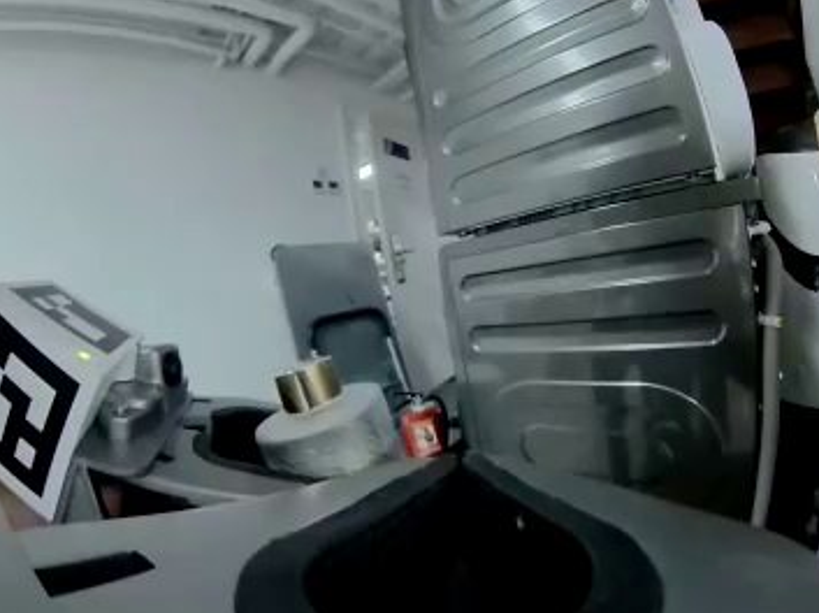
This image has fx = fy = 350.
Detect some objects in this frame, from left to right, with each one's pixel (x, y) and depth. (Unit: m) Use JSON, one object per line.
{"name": "gold metal cylinder", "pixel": [288, 384], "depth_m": 0.150}
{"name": "gold metal cylinder", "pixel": [319, 379], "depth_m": 0.153}
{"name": "gray metal panel", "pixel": [337, 307], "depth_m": 1.780}
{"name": "red soda can", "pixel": [423, 426], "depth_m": 0.956}
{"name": "gray metal panel", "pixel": [615, 344], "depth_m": 0.472}

